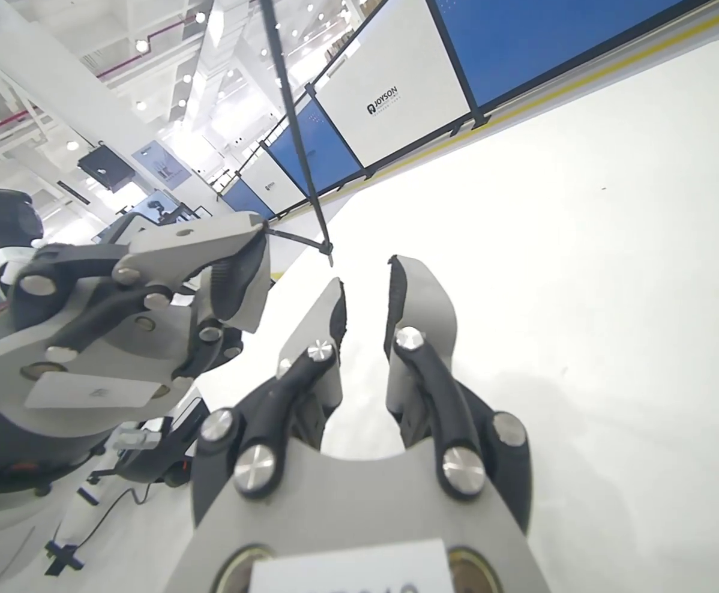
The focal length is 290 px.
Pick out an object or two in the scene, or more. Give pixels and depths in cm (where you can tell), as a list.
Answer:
- white table [550, 293]: 19.8 cm
- black zip tie [293, 122]

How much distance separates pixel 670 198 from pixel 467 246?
0.152 m

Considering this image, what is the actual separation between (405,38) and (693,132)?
8.326ft

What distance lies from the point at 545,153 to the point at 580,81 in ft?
6.848

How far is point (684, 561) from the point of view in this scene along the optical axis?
9.7 centimetres

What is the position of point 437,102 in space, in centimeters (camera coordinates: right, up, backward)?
(69.5, 168.1, -221.3)

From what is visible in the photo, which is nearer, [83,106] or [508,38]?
[508,38]

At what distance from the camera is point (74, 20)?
4.584 meters

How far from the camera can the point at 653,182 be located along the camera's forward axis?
7.87 inches

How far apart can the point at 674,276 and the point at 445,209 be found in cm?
25.4

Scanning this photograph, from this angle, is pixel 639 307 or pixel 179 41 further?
pixel 179 41

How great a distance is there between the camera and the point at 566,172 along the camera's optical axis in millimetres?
265

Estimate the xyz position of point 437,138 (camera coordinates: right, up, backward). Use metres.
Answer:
(0.773, 1.526, -2.492)

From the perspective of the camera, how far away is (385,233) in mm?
442

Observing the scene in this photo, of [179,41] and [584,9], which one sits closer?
[584,9]

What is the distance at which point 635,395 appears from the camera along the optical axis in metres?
0.135

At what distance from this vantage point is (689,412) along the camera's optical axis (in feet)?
0.392

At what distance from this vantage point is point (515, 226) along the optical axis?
10.47 inches
